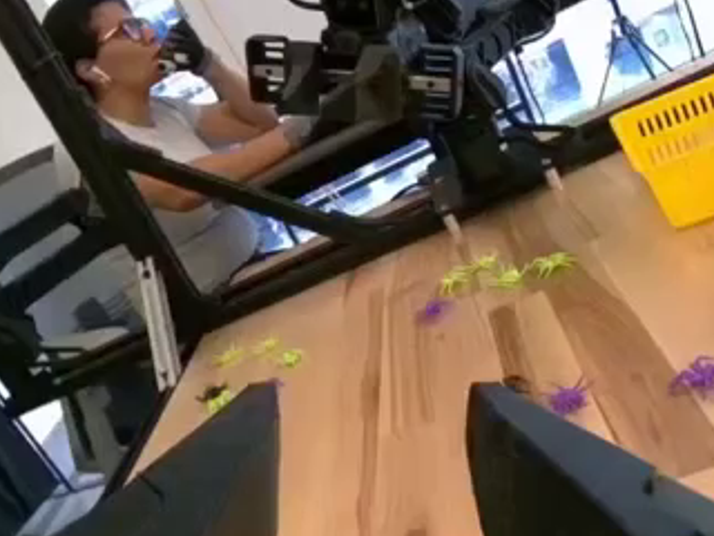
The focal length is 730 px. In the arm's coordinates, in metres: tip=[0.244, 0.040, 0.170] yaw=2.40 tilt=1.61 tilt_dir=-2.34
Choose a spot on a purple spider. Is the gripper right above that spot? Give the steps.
Purple spider: pixel (710, 374)
Where the gripper would land: below the image
Offset right in the image ≈ 0.127 m
Offset up in the image ≈ 0.241 m
Image right, in the arm's axes = (cos(yaw), sin(yaw)) = (cos(2.40), sin(2.40)) = (-0.737, 0.675)
Image up, in the arm's axes = (-sin(yaw), cos(yaw)) = (-0.675, -0.737)
Move = offset right · image right + offset up · image up = 0.127 · (-0.737, 0.675) + 0.241 · (-0.675, -0.737) = (-0.256, -0.092) m
Target = tip + move = (0.244, 0.040) + (-0.256, -0.092) = (-0.012, -0.052) m
Distance to move = √((-0.256)² + (-0.092)²) = 0.272 m
Lined up (within 0.02 m)? 0.272 ≥ 0.02, so no
